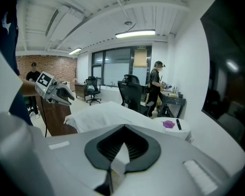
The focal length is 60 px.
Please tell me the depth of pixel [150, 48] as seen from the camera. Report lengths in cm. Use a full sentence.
In camera coordinates, pixel [150, 48] has a depth of 213.6 cm.
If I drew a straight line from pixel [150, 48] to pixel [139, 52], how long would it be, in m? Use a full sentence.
The estimated distance from pixel [139, 52] to pixel [150, 48] is 0.516 m.
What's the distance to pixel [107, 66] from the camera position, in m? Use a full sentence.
In this image, the depth of pixel [107, 66] is roughly 3.203 m.
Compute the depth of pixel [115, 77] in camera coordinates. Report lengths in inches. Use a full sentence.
Looking through the camera, pixel [115, 77] is about 125.5 in away.
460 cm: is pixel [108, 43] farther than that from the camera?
No
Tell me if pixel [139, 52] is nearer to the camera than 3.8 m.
Yes
